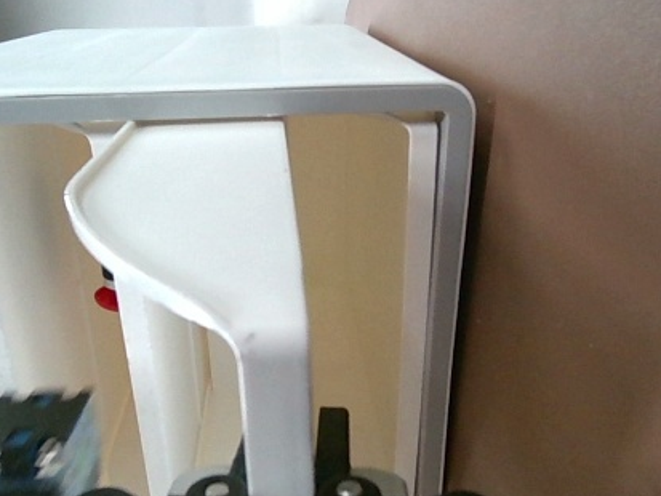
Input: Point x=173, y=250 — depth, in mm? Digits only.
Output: 140
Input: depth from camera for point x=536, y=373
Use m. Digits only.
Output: 0.222
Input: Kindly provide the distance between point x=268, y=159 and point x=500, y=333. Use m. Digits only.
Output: 0.124
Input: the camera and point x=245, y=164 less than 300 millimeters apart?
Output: Yes.
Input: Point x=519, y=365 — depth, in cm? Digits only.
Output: 23.8
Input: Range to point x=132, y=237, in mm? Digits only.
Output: 145
